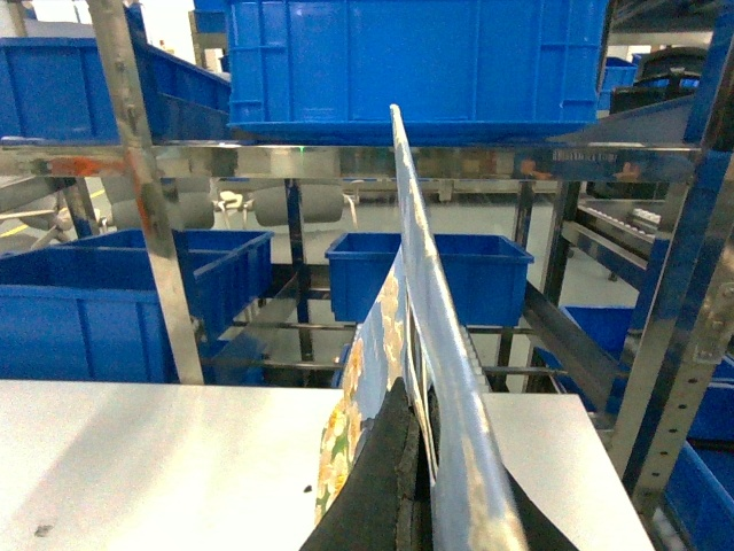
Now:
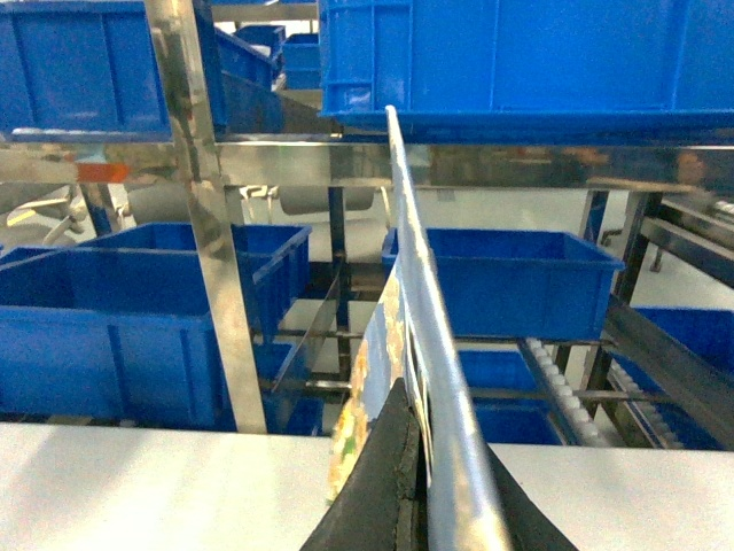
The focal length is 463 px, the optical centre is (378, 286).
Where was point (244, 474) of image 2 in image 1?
[182, 413]
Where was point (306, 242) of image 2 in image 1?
[268, 245]
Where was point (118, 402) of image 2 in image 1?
[85, 366]
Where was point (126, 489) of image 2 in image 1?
[85, 424]
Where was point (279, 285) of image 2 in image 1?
[237, 278]
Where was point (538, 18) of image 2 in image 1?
[379, 56]
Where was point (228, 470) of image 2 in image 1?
[169, 410]
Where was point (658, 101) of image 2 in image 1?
[465, 114]
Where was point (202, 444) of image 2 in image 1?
[150, 393]
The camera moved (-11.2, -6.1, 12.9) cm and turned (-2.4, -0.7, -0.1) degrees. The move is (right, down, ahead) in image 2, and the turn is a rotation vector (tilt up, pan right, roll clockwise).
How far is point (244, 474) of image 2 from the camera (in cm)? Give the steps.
Match in image 1: (182, 413)
Lens distortion: small
Without the rotation = (182, 413) rotated by (2.4, 0.7, 0.1) degrees = (190, 391)
Shift in y = 391 − 474 = -83 px
Pixels from centre = 391 − 286 = 105 px
Depth = (focal length × move down − pixels from centre × move ahead) / shift = (463 × (-6.1) − 105 × 12.9) / (-83) = (-2824.3 − 1354.5) / (-83) = -4178.8 / (-83) = 50.3 cm
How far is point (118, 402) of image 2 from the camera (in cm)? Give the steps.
Match in image 1: (85, 366)
Lens distortion: small
Without the rotation = (85, 366) rotated by (2.4, 0.7, 0.1) degrees = (95, 345)
Shift in y = 345 − 402 = -57 px
Pixels from centre = 345 − 286 = 59 px
Depth = (focal length × move down − pixels from centre × move ahead) / shift = (463 × (-6.1) − 59 × 12.9) / (-57) = (-2824.3 − 761.1) / (-57) = -3585.4 / (-57) = 62.9 cm
